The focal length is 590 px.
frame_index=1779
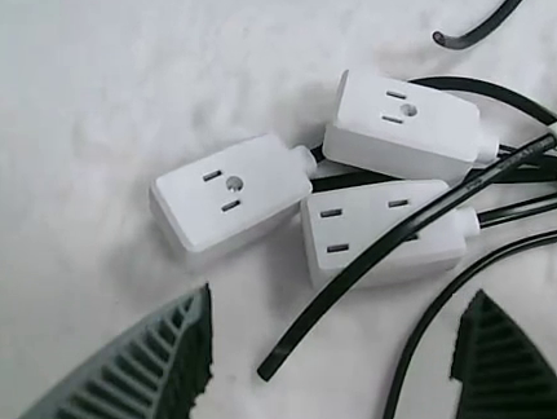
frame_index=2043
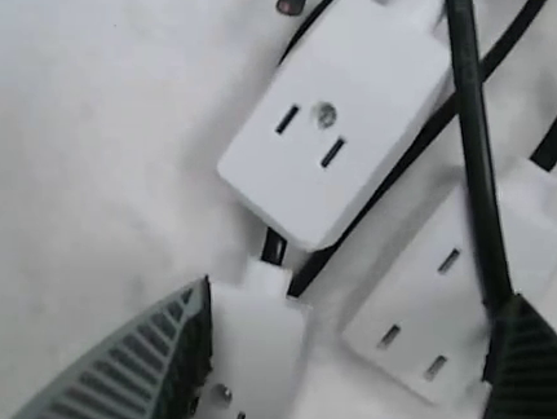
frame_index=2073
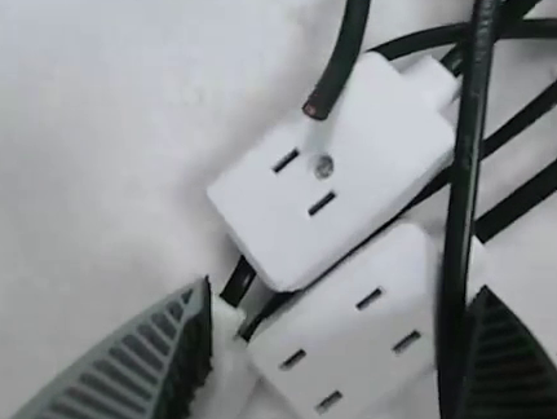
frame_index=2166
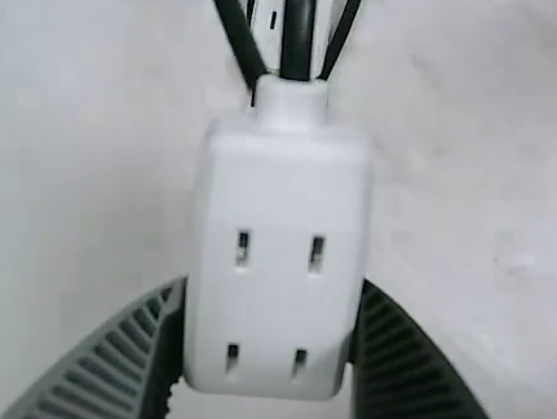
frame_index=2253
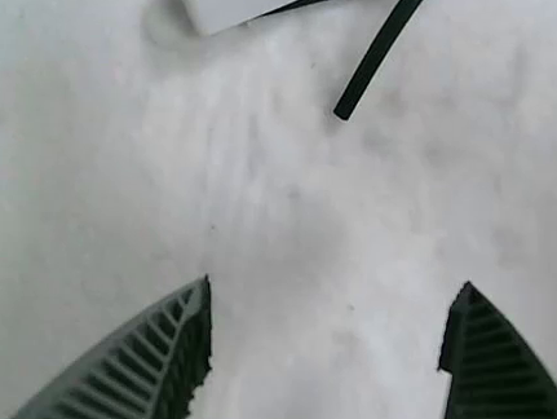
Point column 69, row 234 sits 17.0 cm from the camera.
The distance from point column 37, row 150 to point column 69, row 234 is 2.8 cm.
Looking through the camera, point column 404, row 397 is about 15.5 cm away.
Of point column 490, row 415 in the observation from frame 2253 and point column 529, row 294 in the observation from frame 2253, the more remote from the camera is point column 529, row 294 in the observation from frame 2253.
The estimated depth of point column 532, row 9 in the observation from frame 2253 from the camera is 15.5 cm.
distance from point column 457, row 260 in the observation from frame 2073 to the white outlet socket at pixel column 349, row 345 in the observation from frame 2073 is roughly 3.1 cm
